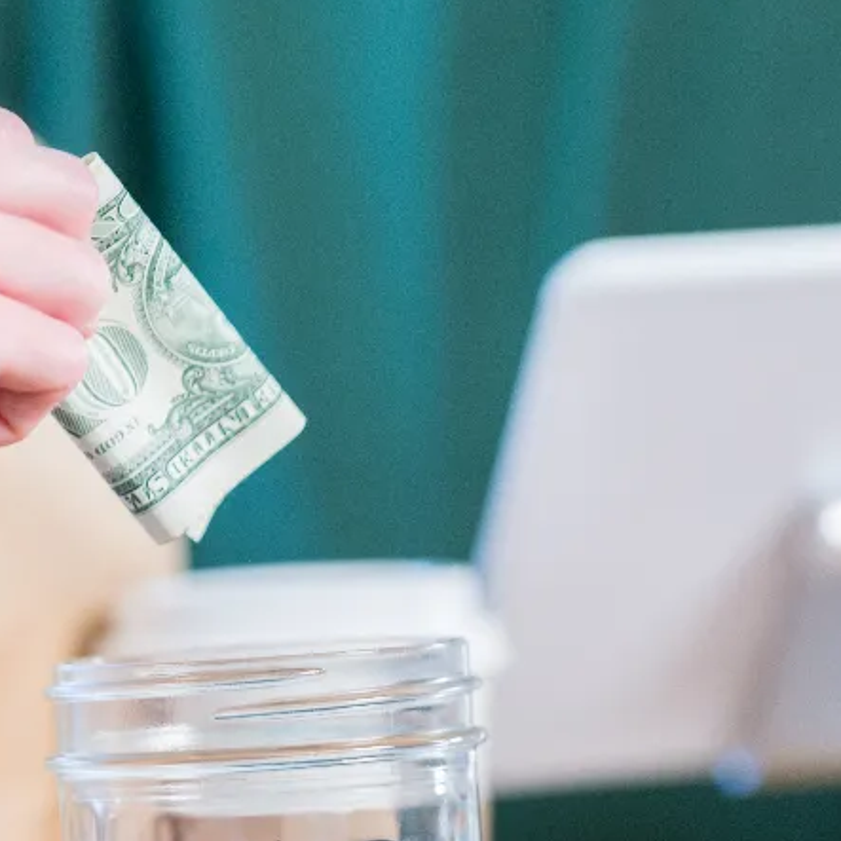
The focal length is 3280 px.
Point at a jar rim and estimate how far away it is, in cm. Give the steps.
Position in the image: (266, 707)
Edge pixels: (65, 720), (475, 688)
Apparent size = sqrt((475 - 65)**2 + (720 - 688)**2) = 411 px
Physical size ~ 8.1 cm
Depth = focal length * physical size / apparent size = 3280 * 8.1 / 411 = 64.6 cm
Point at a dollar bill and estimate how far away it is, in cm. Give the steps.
Position in the image: (166, 380)
Edge pixels: (97, 158), (207, 526)
Apparent size = sqrt((207 - 97)**2 + (526 - 158)**2) = 384 px
Physical size ~ 7.7 cm
Depth = focal length * physical size / apparent size = 3280 * 7.7 / 384 = 65.8 cm
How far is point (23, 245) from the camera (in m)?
0.613
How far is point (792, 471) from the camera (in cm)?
86.2
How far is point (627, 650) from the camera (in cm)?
90.5
